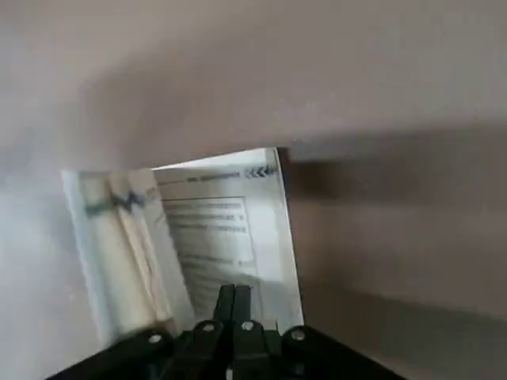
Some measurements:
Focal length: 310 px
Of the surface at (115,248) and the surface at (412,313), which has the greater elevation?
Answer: The surface at (115,248)
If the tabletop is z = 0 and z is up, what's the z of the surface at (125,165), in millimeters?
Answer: About 0 mm
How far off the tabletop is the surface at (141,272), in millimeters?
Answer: About 46 mm
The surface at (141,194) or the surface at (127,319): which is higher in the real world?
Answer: The surface at (127,319)
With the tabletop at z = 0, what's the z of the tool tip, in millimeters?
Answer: About 26 mm
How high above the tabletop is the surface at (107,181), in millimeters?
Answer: About 45 mm
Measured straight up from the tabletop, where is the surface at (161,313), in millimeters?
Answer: About 45 mm
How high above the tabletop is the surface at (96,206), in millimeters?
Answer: About 55 mm
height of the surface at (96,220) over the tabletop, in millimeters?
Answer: About 57 mm
